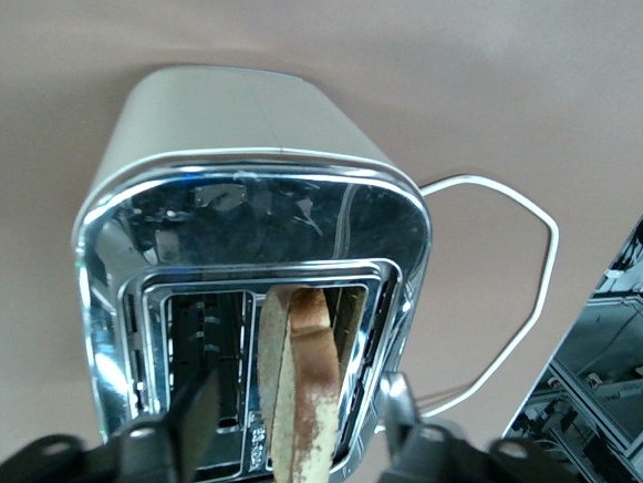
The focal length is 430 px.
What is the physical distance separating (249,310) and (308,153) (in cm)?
7.5

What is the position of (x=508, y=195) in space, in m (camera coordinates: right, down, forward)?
(0.193, -0.047, 0.436)

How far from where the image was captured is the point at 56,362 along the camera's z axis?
1.300 ft

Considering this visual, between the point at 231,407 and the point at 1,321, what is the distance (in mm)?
254

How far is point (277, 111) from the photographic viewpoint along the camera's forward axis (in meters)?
0.22

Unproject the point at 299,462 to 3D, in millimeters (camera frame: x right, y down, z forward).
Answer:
(-9, 94, 183)

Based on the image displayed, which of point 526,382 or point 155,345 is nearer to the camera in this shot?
point 155,345

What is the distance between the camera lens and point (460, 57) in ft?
1.12

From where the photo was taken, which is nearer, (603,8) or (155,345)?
(155,345)

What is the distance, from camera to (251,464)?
254mm

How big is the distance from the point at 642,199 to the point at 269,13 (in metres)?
0.48

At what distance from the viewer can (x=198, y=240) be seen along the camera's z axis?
0.543 feet

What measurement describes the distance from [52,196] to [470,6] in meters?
0.35

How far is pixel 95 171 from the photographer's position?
1.034ft

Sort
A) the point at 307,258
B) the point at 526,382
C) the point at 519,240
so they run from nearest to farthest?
the point at 307,258, the point at 519,240, the point at 526,382

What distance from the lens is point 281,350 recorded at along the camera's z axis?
0.632ft

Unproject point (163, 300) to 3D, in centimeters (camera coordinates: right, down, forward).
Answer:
(-6.4, 2.4, 17.5)

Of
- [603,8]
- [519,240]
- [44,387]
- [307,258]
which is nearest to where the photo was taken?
[307,258]

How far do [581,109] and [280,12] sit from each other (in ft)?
0.99

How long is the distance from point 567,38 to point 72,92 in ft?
1.29

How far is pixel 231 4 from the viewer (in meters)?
0.28

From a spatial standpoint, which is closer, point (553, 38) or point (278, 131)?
point (278, 131)

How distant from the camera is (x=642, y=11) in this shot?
0.36 m
